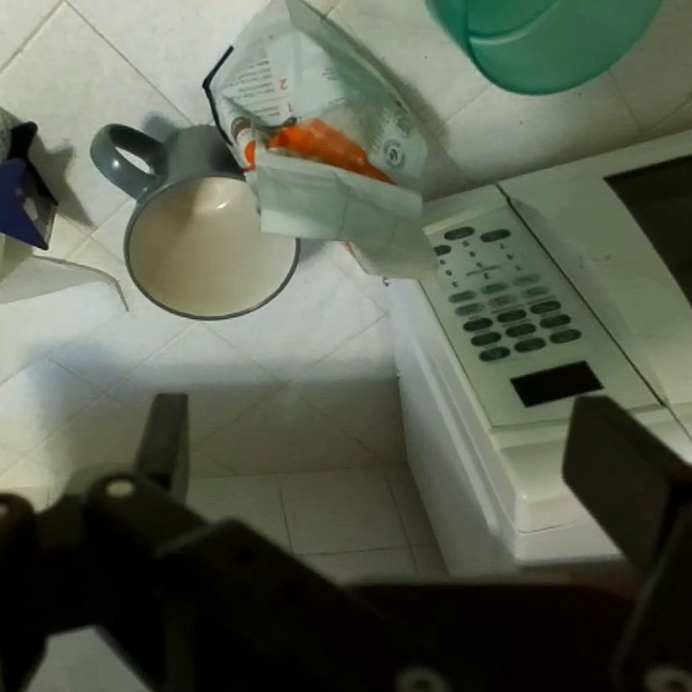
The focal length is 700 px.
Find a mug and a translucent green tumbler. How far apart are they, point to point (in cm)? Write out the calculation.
Mug: pixel (210, 267), depth ~ 43.5 cm
Translucent green tumbler: pixel (542, 44), depth ~ 33.0 cm
Gap across the image ~ 18.5 cm
Depth gap = 43.5 - 33.0 = 10.5 cm
Straight-line distance = sqrt(gap across the image**2 + depth gap**2) = sqrt(18.5**2 + 10.5**2) = 21.3 cm
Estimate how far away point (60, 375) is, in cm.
57.7
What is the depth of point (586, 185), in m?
0.43
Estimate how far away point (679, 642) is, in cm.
7.4
